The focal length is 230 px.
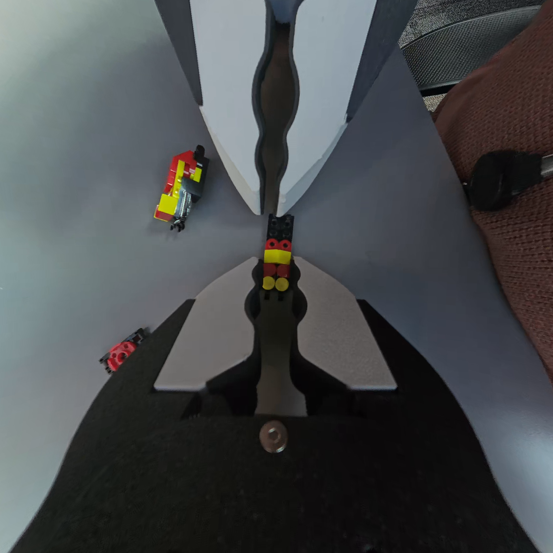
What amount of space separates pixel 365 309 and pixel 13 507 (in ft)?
0.70

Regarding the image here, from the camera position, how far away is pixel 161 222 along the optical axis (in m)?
0.15

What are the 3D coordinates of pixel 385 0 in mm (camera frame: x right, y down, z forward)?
(36, -92, 78)

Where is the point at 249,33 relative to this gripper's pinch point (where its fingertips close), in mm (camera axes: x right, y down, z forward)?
(-9, -78, -61)

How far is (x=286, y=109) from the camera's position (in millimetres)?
161

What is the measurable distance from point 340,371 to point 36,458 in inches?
7.08

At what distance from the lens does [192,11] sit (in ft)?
0.26

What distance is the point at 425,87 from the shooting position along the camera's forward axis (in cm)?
30.1

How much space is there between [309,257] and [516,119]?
13.3 cm

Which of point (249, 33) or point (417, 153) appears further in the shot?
point (417, 153)

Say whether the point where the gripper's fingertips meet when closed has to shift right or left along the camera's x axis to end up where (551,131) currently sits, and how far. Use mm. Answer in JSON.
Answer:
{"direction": "right", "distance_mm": 130}

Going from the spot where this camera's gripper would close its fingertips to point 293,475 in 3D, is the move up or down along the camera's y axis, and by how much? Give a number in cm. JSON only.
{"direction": "down", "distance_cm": 4.7}

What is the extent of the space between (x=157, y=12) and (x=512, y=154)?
24.8cm

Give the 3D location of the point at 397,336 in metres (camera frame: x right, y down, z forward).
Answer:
(0.041, 0.020, 0.078)

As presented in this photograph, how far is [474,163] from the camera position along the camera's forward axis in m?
0.15

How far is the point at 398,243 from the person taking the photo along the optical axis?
0.15 metres

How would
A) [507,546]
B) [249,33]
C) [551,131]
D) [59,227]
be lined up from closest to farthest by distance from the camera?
[507,546]
[249,33]
[551,131]
[59,227]

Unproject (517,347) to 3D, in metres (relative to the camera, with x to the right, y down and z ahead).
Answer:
(0.150, 0.044, 0.145)

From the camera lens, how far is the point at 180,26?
8.3 cm

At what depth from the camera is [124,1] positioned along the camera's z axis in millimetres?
168

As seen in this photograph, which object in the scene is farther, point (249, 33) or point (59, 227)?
point (59, 227)

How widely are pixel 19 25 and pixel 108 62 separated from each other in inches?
2.72

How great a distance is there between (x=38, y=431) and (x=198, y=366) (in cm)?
14.1

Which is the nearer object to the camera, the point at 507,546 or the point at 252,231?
the point at 507,546

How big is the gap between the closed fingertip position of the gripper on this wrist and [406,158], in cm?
11.6

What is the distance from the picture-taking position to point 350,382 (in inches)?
2.52

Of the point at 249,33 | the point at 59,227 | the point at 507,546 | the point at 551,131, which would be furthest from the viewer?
the point at 59,227
